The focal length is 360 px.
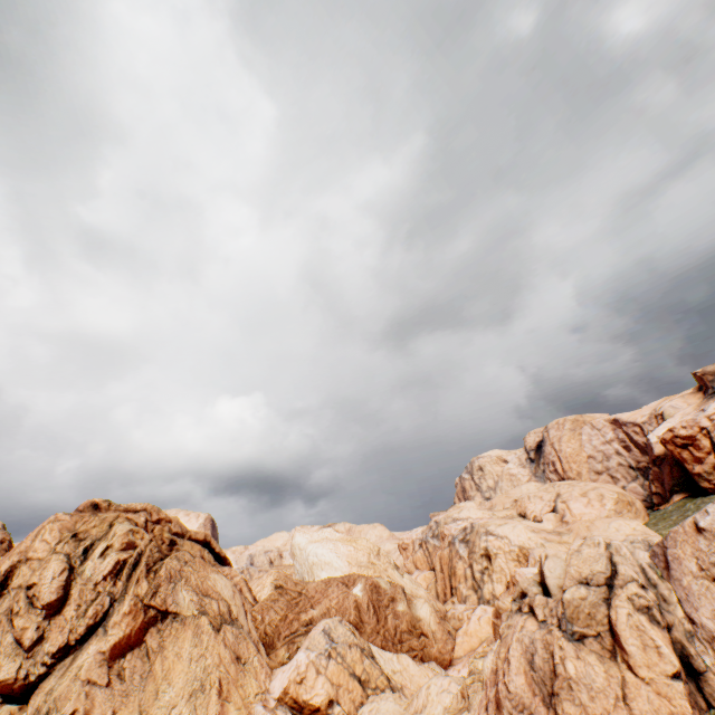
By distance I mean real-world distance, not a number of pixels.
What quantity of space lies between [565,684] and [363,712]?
23029 mm

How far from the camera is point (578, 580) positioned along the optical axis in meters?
19.3

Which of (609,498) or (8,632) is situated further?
(609,498)

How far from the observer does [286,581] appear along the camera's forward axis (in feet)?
157

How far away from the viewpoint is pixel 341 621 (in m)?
38.9

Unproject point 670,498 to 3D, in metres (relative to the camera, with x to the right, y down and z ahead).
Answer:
(59.50, 26.83, 67.88)

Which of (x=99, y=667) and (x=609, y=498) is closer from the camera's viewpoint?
(x=99, y=667)

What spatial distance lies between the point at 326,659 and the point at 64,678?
2085 cm

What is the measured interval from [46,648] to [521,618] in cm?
3515

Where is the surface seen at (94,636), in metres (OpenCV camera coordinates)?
(-21.15, 22.40, 28.73)

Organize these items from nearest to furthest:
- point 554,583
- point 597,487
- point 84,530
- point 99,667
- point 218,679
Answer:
point 554,583
point 99,667
point 218,679
point 84,530
point 597,487

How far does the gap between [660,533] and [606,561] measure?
5305 centimetres

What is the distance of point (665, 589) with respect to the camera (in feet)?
58.1

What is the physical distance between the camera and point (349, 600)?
41.5 meters

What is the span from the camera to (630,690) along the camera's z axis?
15.4 m

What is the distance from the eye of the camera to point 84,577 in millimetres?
30656

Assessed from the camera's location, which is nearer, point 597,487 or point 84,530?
point 84,530

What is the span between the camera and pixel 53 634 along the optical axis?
28203 millimetres

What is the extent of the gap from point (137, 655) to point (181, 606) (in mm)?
4736

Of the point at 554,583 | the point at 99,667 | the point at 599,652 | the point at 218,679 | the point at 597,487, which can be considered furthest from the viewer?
the point at 597,487

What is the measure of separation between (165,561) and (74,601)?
785 centimetres

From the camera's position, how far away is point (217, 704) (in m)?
28.6

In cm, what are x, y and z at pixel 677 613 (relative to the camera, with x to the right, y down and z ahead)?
(1509, 1209, 1686)
